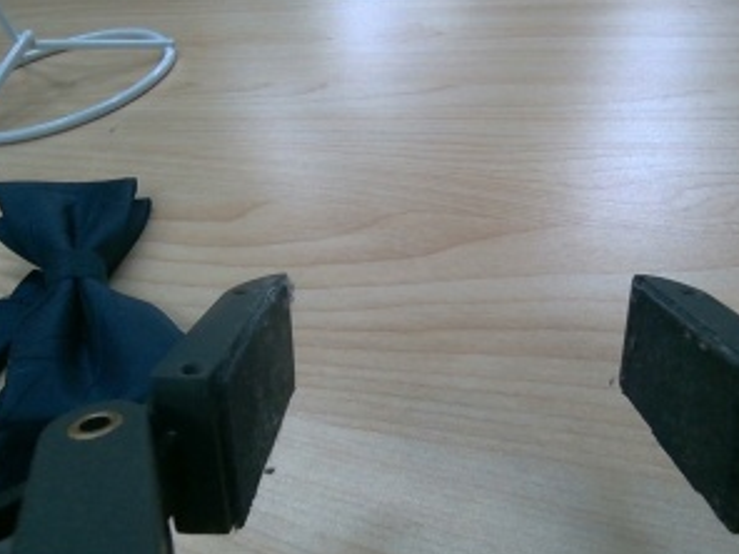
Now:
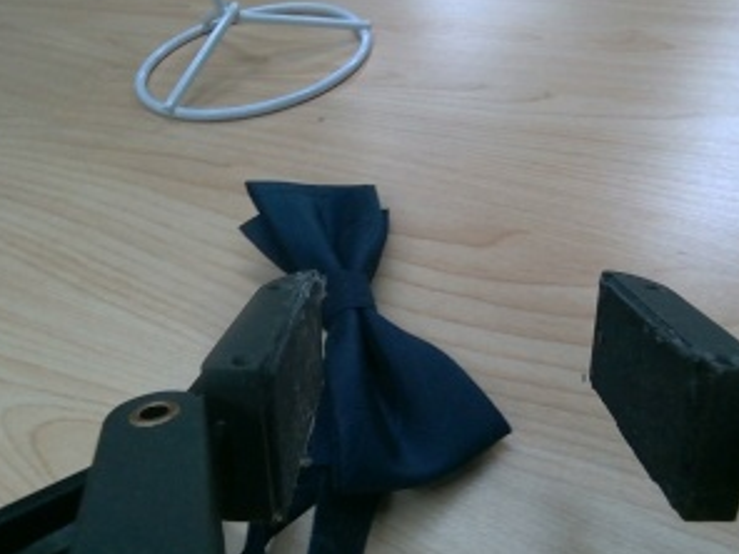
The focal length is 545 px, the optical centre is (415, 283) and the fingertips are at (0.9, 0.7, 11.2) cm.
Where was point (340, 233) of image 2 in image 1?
[91, 222]
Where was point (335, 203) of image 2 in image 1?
[89, 197]
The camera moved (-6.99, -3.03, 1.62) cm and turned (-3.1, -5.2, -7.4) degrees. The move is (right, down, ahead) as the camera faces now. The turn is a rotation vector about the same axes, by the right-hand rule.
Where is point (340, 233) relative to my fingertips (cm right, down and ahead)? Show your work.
Match in image 1: (91, 222)
Lens distortion: small
Corrected for the turn = (91, 222) rotated by (3.1, 5.2, 7.4) degrees = (164, 159)
Parallax in x = 164 − 340 = -176 px
Pixels from centre = 164 − 415 = -251 px
Depth = (focal length × move right − pixels from centre × move ahead) ÷ parallax = (545 × (-6.99) − (-251) × 1.62) ÷ (-176) = (-3809.55 − (-406.62)) ÷ (-176) = -3402.93 ÷ (-176) = 19.3 cm
Right of the camera = (x − centre x) × depth ÷ focal length = (340 − 415) × 19.3 ÷ 545 = -2.7 cm
Down from the camera = (y − centre y) × depth ÷ focal length = (233 − 283) × 19.3 ÷ 545 = -1.8 cm
From the fingertips = (right, down, depth) − fingertips = (-2.7, -1.8, 19.3) − (0.9, 0.7, 11.2) = (-3.6, -2.5, 8.1) cm
Between the fingers? no
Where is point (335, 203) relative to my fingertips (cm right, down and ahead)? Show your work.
Match in image 1: (89, 197)
Lens distortion: small
Corrected for the turn = (89, 197) rotated by (3.1, 5.2, 7.4) degrees = (164, 134)
Parallax in x = 164 − 335 = -171 px
Pixels from centre = 164 − 415 = -251 px
Depth = (focal length × move right − pixels from centre × move ahead) ÷ parallax = (545 × (-6.99) − (-251) × 1.62) ÷ (-171) = (-3809.55 − (-406.62)) ÷ (-171) = -3402.93 ÷ (-171) = 19.9 cm
Right of the camera = (x − centre x) × depth ÷ focal length = (335 − 415) × 19.9 ÷ 545 = -2.9 cm
Down from the camera = (y − centre y) × depth ÷ focal length = (203 − 283) × 19.9 ÷ 545 = -2.9 cm
From the fingertips = (right, down, depth) − fingertips = (-2.9, -2.9, 19.9) − (0.9, 0.7, 11.2) = (-3.8, -3.6, 8.7) cm
Between the fingers? no
